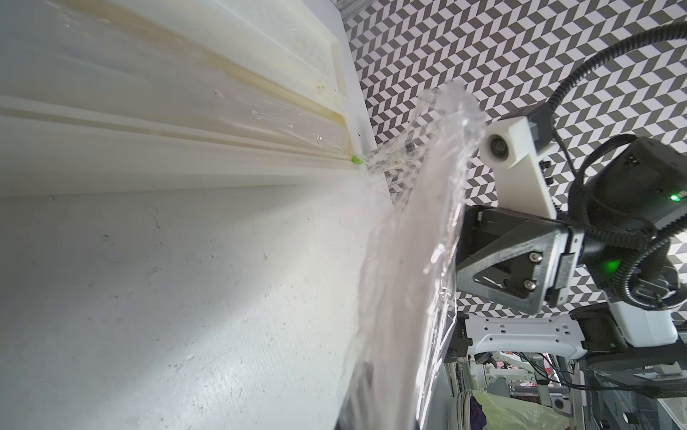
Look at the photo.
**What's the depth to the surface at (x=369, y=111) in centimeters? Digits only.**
75.3

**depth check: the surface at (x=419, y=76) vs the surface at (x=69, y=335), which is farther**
surface at (x=419, y=76)

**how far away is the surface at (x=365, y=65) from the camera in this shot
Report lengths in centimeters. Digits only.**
72.5

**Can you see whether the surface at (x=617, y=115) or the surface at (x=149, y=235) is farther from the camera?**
surface at (x=617, y=115)

